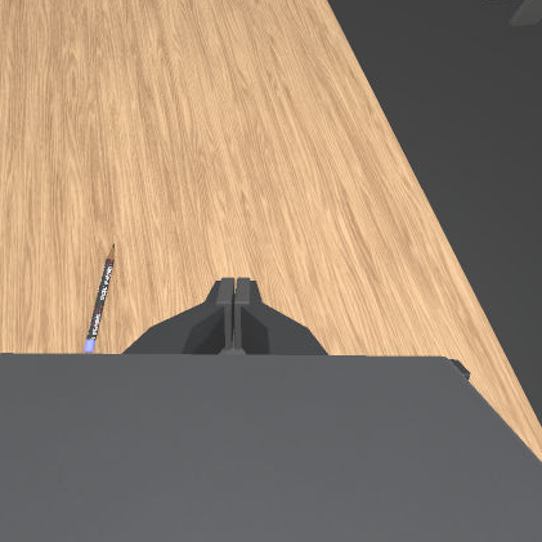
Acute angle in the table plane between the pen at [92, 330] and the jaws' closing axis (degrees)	87
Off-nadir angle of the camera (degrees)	21
